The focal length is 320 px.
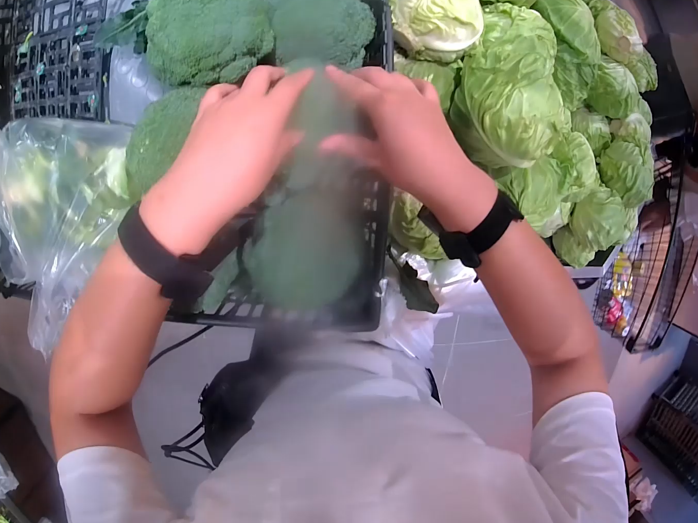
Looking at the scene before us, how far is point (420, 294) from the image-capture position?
0.41 metres

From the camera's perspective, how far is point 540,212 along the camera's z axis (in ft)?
1.25

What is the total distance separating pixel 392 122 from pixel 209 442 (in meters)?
0.42

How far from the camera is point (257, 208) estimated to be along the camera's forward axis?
0.32 m

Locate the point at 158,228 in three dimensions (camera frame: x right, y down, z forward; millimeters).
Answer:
(-115, -20, 166)

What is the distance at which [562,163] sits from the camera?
1.268 feet

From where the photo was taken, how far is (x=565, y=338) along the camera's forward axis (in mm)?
228

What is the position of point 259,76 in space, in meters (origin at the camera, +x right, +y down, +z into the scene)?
(-0.067, -0.146, 0.211)

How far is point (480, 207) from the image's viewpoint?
229 mm

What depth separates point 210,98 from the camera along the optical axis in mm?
211

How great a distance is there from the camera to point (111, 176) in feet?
0.81

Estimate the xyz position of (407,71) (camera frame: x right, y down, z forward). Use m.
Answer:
(0.080, -0.236, 0.343)

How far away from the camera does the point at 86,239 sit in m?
0.25
